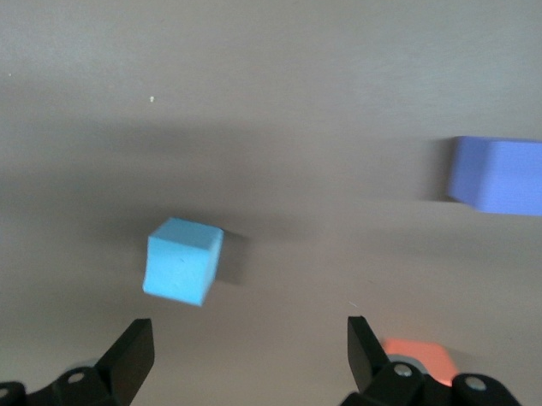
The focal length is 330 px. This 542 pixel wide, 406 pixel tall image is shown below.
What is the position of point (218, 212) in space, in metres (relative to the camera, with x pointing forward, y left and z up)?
(0.360, 0.057, -0.010)

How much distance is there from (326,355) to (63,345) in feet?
1.127

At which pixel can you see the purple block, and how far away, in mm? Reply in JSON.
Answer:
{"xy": [497, 174], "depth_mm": 261}

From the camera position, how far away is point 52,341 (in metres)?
0.434

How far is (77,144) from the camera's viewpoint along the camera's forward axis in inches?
13.85

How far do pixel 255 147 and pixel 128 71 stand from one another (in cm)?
14.6

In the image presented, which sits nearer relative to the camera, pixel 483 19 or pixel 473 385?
pixel 473 385

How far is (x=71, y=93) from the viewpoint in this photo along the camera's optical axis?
33.6cm

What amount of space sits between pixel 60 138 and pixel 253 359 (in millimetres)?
341

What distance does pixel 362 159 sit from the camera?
0.329 metres

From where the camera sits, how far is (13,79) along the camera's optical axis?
0.336 metres

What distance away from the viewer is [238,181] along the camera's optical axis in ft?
1.142

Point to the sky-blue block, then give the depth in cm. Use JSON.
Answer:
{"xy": [182, 261], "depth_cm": 30.2}

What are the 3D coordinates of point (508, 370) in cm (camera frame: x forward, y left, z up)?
(38.7, -28.1, -19.9)

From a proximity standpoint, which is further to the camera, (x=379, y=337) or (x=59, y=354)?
(x=59, y=354)

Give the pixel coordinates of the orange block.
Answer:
(416, 356)

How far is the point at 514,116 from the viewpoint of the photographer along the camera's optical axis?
304mm

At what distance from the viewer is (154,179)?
35.6cm

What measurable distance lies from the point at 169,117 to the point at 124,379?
10.52 inches
